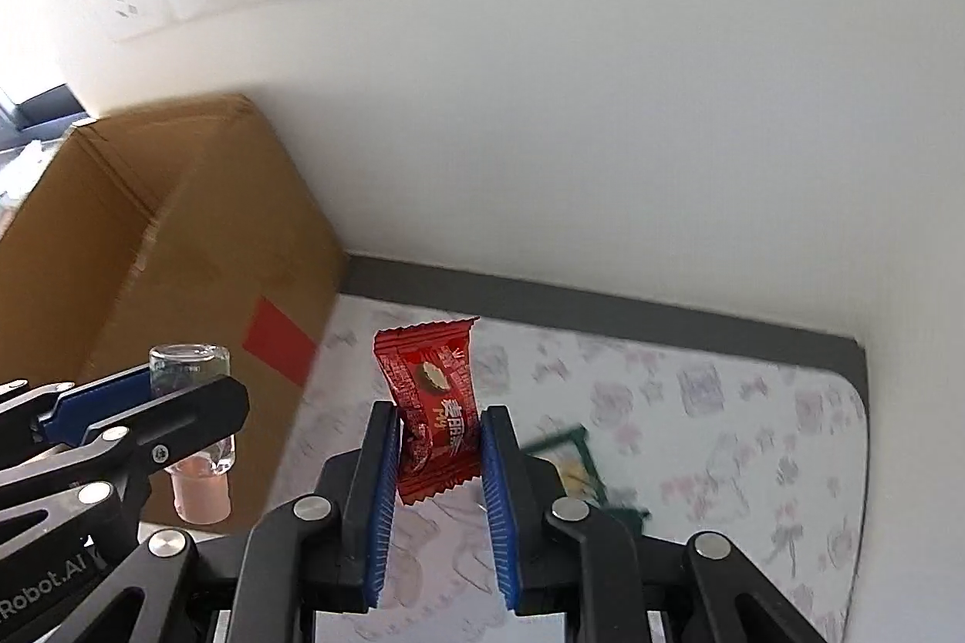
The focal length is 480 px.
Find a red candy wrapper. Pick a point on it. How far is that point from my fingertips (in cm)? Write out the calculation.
Where the fingertips would meet: pixel (427, 442), depth ≈ 12.9 cm
Red candy wrapper: pixel (425, 361), depth ≈ 11.6 cm
Forward = object depth − fingertip depth = 11.6 − 12.9 = -1.3 cm
Right of the fingertips ≈ -0.1 cm
Down from the fingertips ≈ -2.4 cm
Distance = √(forward² + right² + down²) = √((-1.3)² + (-0.1)² + (-2.4)²) = 2.7 cm
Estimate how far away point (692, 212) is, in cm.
27.6
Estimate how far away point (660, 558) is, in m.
0.066
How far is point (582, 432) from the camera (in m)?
0.341
